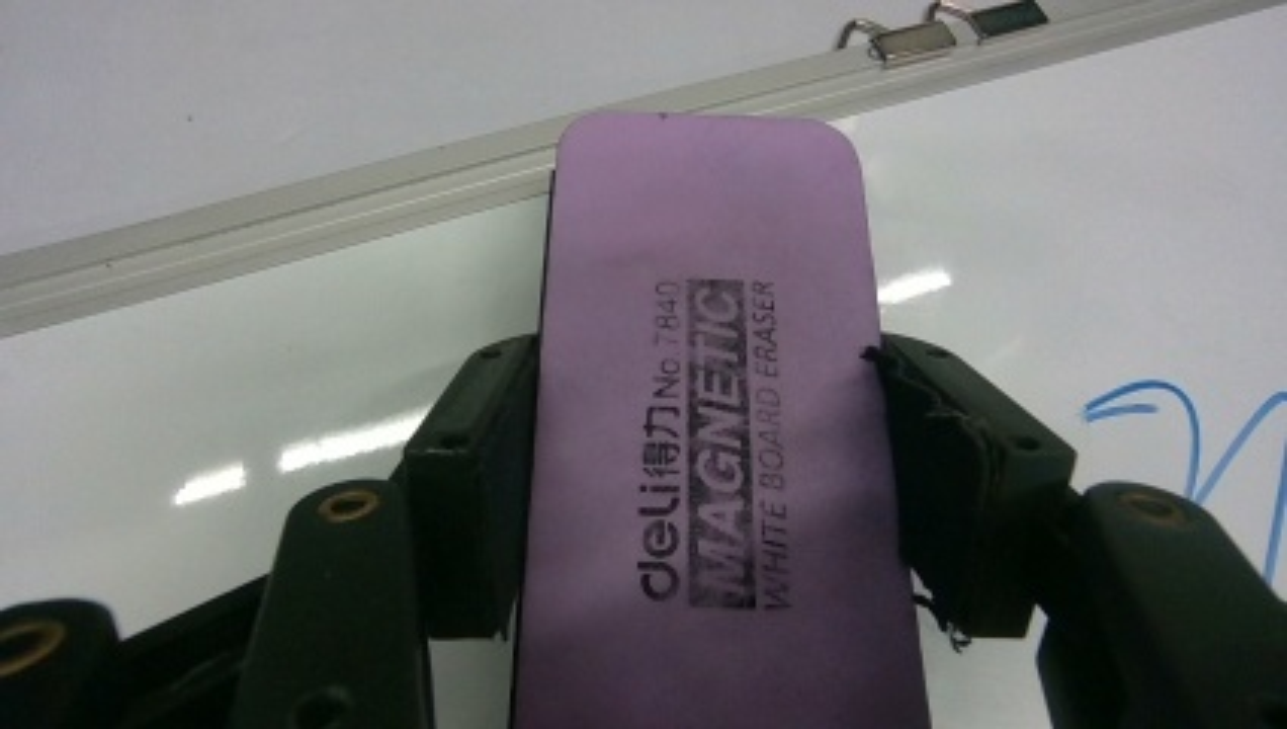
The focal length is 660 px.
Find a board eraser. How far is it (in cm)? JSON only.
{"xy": [717, 587], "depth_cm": 7.5}
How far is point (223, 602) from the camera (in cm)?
6.3
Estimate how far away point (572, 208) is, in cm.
9.3
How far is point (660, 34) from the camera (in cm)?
16.5
